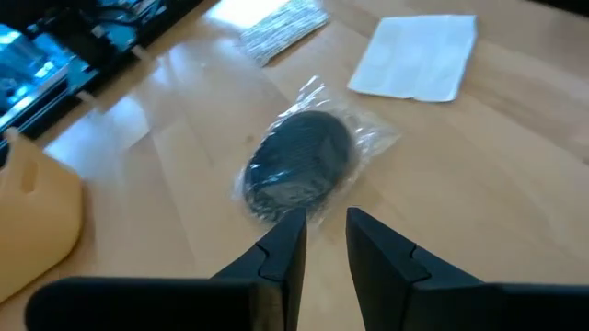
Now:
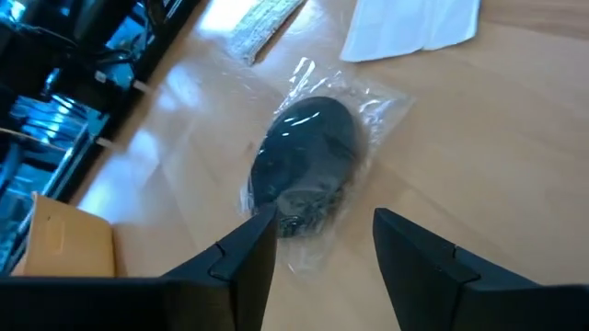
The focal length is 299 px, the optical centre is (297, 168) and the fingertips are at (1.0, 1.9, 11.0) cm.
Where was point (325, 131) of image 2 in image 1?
[324, 142]
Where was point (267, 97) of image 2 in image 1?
[274, 100]
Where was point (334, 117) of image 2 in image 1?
[334, 132]
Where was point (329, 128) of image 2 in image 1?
[328, 140]
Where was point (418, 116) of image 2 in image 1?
[401, 148]
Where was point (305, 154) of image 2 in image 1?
[304, 156]
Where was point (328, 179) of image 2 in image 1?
[321, 181]
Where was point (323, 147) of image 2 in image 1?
[321, 154]
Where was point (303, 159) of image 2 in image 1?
[302, 160]
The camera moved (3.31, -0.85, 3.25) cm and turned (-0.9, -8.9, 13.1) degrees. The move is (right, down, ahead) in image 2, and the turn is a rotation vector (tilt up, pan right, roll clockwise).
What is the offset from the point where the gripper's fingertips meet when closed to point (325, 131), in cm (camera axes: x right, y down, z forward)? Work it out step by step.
Match in image 1: (324, 142)
Lens distortion: small
With the camera's turn undone = (324, 142) rotated by (0.9, 8.9, -13.1) degrees = (364, 126)
Shift in x = 364 - 325 = 39 px
Pixels from centre = 364 - 297 = 67 px
Depth = (focal length × move right - pixels from centre × move ahead) / shift = (299 × 3.31 - 67 × 3.25) / 39 = (989.69 - 217.75) / 39 = 771.94 / 39 = 19.8 cm
Right of the camera = (x - centre x) × depth / focal length = (325 - 297) × 19.8 / 299 = 1.9 cm
Down from the camera = (y - centre y) × depth / focal length = (131 - 168) × 19.8 / 299 = -2.5 cm
Offset = (right, down, depth) - fingertips = (1.9, -2.5, 19.8) - (1.0, 1.9, 11.0) = (0.9, -4.4, 8.8) cm
Between the fingers? no
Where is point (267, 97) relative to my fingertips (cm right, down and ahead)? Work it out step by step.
Match in image 1: (274, 100)
Lens distortion: small
With the camera's turn undone = (274, 100) rotated by (0.9, 8.9, -13.1) degrees = (305, 97)
Shift in x = 305 - 267 = 38 px
Pixels from centre = 305 - 297 = 8 px
Depth = (focal length × move right - pixels from centre × move ahead) / shift = (299 × 3.31 - 8 × 3.25) / 38 = (989.69 - 26) / 38 = 963.69 / 38 = 25.4 cm
Right of the camera = (x - centre x) × depth / focal length = (267 - 297) × 25.4 / 299 = -2.5 cm
Down from the camera = (y - centre y) × depth / focal length = (97 - 168) × 25.4 / 299 = -6.0 cm
Offset = (right, down, depth) - fingertips = (-2.5, -6.0, 25.4) - (1.0, 1.9, 11.0) = (-3.5, -7.9, 14.4) cm
Between the fingers? no
